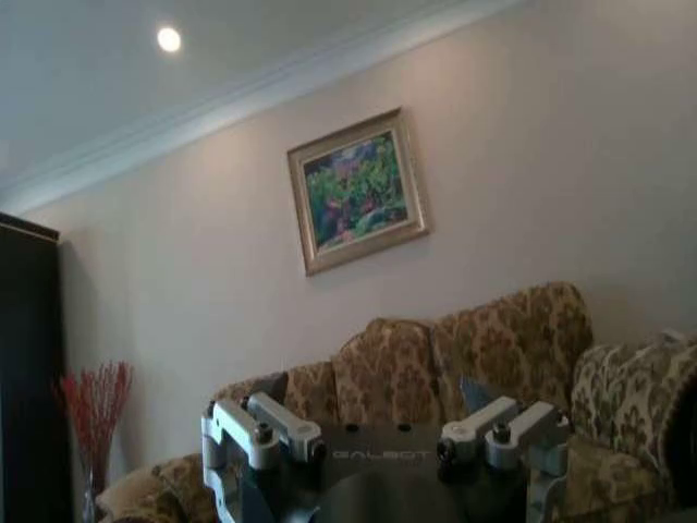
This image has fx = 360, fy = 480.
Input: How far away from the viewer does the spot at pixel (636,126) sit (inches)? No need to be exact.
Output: 81
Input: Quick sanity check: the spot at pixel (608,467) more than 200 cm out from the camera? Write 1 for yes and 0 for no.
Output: 0
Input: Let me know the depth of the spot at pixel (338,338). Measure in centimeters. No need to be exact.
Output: 217
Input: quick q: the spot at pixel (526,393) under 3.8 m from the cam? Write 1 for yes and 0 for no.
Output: 1
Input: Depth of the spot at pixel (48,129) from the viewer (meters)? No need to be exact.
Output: 2.34
